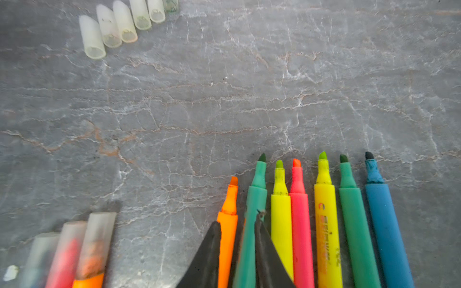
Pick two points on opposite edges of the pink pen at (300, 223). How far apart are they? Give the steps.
True size ≈ 1.3 cm
Endpoints: (292, 224), (309, 223)
Size in pixels = √((309 - 292)² + (224 - 223)²) = 17 px
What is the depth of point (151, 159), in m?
0.14
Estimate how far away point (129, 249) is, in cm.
11.7
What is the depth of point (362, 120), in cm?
16.0
